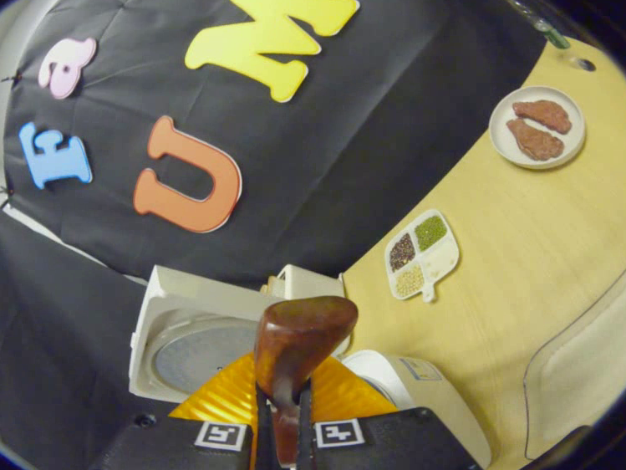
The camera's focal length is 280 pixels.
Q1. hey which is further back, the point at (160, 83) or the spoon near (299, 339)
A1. The point at (160, 83).

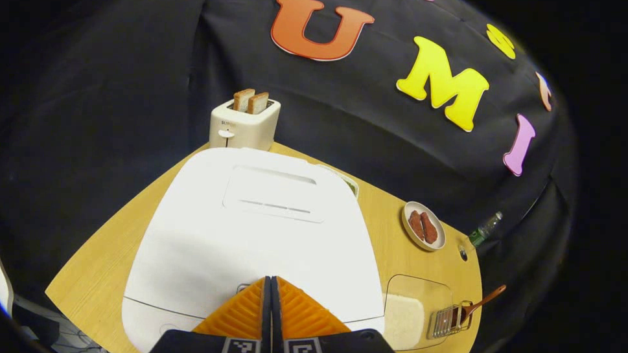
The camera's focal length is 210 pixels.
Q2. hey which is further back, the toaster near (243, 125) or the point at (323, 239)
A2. The toaster near (243, 125).

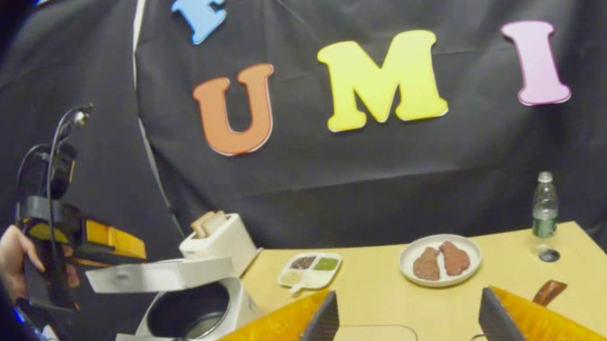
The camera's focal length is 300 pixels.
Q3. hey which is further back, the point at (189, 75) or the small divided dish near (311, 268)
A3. The point at (189, 75).

